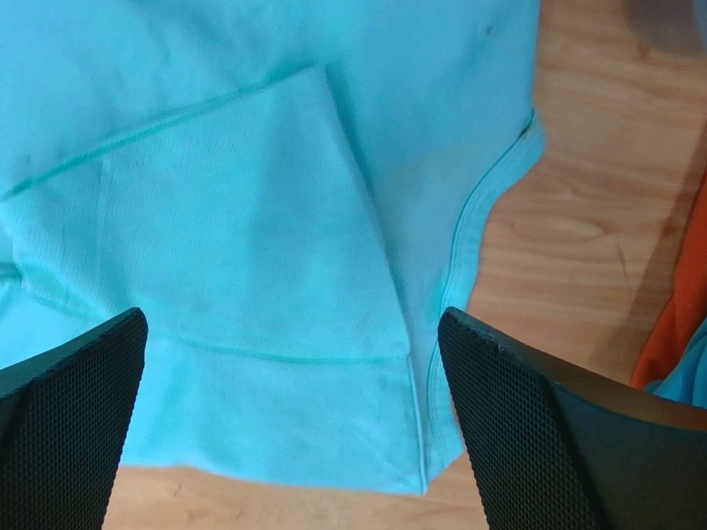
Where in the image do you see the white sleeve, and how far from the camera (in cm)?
No white sleeve in view.

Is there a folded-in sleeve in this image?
Yes.

